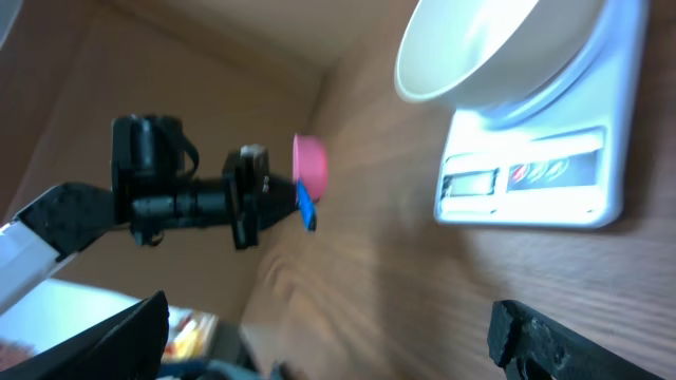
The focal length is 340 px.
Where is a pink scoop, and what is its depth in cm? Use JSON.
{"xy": [311, 159], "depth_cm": 35.2}
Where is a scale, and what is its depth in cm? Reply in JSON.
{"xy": [531, 173], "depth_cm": 24.7}
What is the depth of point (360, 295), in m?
0.438
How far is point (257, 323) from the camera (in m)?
0.803
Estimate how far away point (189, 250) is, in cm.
89.3
